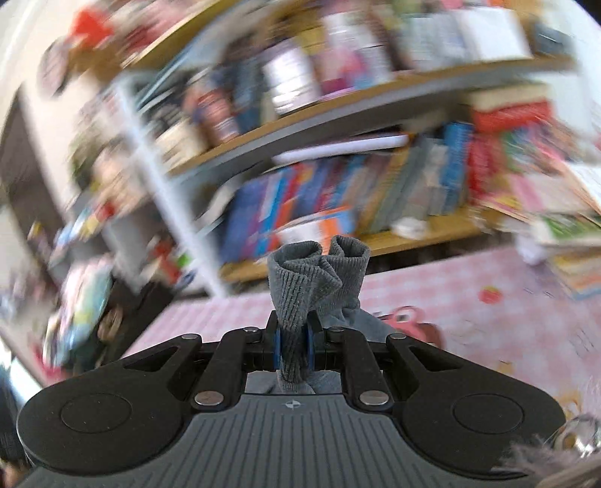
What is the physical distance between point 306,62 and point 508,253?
1.640 feet

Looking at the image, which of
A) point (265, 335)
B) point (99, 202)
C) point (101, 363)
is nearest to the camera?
point (265, 335)

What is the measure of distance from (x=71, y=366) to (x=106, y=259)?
1.200 ft

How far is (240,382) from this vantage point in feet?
0.211

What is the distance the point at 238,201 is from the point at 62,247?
3.022 ft

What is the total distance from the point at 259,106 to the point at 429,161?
0.351 meters

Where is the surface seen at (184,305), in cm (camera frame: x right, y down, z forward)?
(-29.1, 14.7, 72.1)

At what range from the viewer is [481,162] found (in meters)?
0.436

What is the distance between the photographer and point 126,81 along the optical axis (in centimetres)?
46.7

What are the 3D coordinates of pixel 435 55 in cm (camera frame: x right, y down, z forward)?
(21.7, -29.5, 30.8)

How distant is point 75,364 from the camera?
1.841 ft

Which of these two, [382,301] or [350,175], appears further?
[350,175]

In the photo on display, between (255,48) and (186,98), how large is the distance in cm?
17.8

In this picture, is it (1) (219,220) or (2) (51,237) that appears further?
(2) (51,237)

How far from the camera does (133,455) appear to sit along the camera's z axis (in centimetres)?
3.5

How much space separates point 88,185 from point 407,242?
49.23 inches

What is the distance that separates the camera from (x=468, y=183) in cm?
47.1

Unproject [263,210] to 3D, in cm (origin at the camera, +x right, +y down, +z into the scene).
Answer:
(-6.4, -9.1, 62.4)

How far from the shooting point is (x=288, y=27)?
41.5 cm

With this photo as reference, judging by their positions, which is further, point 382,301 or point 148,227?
point 148,227

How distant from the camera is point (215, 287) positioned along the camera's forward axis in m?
0.665

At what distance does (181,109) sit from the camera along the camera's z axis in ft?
1.709

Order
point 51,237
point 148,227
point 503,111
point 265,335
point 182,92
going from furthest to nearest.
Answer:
1. point 51,237
2. point 148,227
3. point 182,92
4. point 503,111
5. point 265,335
